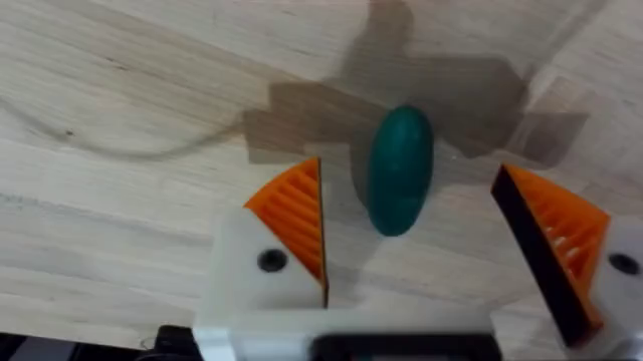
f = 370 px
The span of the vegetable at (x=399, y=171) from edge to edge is 3 cm.
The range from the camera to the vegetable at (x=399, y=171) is 17 cm.
